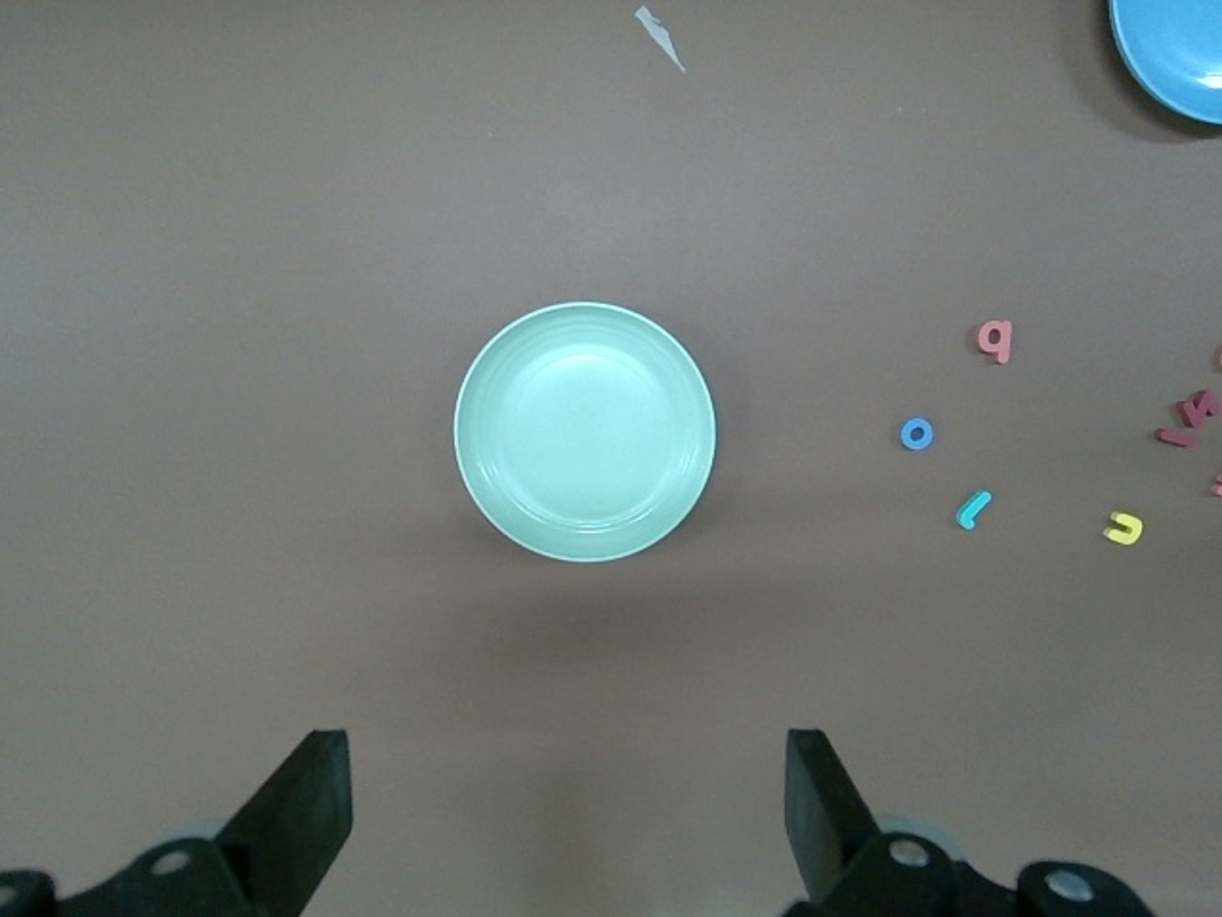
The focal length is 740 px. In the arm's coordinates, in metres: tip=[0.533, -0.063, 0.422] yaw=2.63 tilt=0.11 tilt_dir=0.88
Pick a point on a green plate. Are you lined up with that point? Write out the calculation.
Green plate: pixel (583, 415)
Where the gripper would land: (614, 441)
Offset right in the image ≈ -0.023 m
Offset up in the image ≈ 0.020 m
Image right, in the arm's axes = (cos(yaw), sin(yaw)) = (cos(2.63), sin(2.63)) = (-0.872, 0.490)
Image up, in the arm's axes = (-sin(yaw), cos(yaw)) = (-0.490, -0.872)
Move = offset right * image right + offset up * image up = -0.023 * (-0.872, 0.490) + 0.020 * (-0.490, -0.872) = (0.010, -0.029) m
Target = tip + move = (0.533, -0.063) + (0.010, -0.029) = (0.543, -0.092) m
Distance to move = sqrt(0.010^2 + (-0.029)^2) = 0.031 m
Lined up (within 0.02 m)? 0.031 >= 0.02, so no
